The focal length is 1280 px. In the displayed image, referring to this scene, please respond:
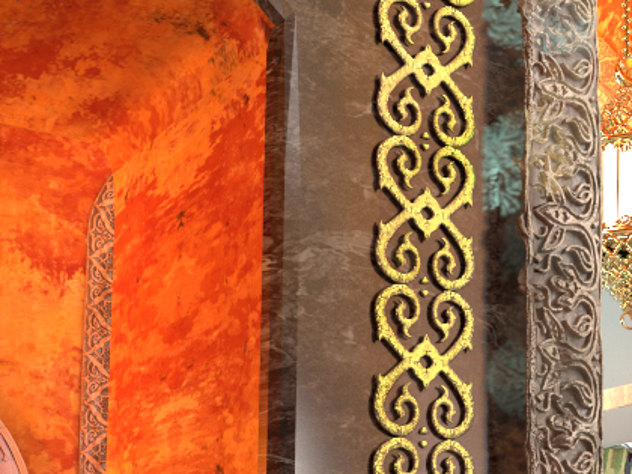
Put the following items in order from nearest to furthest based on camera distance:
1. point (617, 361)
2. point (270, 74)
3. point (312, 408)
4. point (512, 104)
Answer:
point (312, 408) < point (270, 74) < point (512, 104) < point (617, 361)

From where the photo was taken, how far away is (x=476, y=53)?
127 inches

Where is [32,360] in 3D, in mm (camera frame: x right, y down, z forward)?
(-1118, 532, 5915)

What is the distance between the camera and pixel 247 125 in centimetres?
312

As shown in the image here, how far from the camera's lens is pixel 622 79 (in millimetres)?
6421

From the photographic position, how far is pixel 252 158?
121 inches

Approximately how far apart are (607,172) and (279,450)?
3719 millimetres

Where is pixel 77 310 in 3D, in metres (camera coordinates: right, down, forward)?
(-0.96, 0.33, 6.04)

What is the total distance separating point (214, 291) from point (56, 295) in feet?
9.70

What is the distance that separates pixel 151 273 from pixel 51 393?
2.46 meters

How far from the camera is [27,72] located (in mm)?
3562

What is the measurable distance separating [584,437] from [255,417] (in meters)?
0.74

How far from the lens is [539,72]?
10.5 feet

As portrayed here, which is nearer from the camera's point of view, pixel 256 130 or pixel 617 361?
pixel 256 130

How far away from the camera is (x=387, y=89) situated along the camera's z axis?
309 centimetres

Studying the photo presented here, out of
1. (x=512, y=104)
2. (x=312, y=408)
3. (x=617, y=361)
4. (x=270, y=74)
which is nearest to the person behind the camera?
(x=312, y=408)

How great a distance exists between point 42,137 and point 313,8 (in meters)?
3.28

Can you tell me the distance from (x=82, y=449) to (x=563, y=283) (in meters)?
3.30

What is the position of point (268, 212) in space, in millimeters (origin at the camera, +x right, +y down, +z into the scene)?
(-99, -47, 2953)

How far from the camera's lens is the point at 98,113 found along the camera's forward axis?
12.4ft

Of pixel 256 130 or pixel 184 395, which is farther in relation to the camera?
pixel 184 395

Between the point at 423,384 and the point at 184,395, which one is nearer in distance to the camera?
the point at 423,384

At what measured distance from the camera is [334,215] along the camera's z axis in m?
2.97
